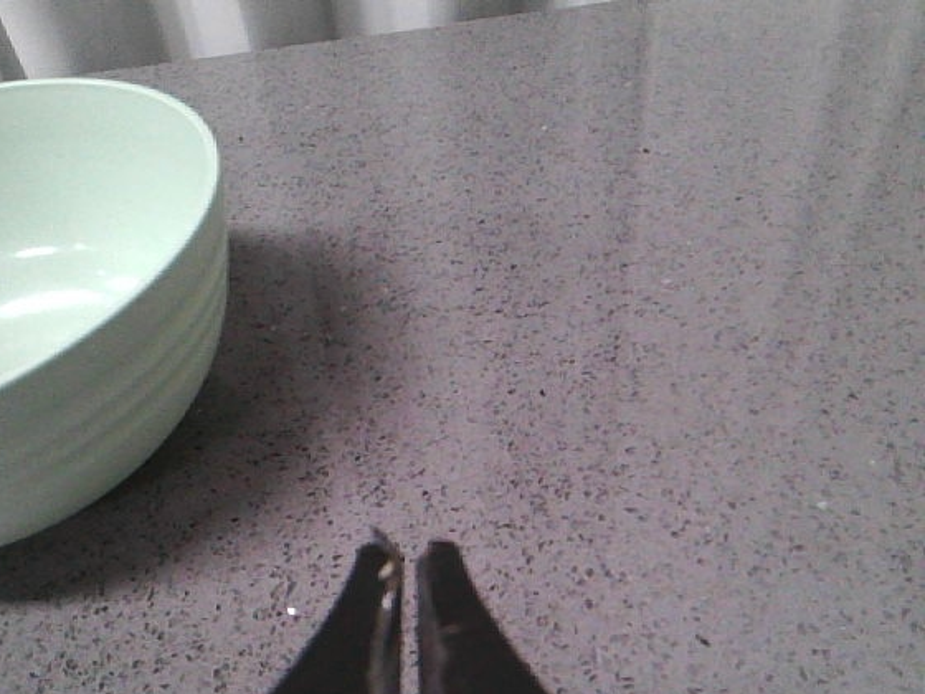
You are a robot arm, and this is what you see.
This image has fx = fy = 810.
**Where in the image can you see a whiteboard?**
This image doesn't seem to have a whiteboard in it.

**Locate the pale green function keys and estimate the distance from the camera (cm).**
I can't spot any pale green function keys.

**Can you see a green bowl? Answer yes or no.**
yes

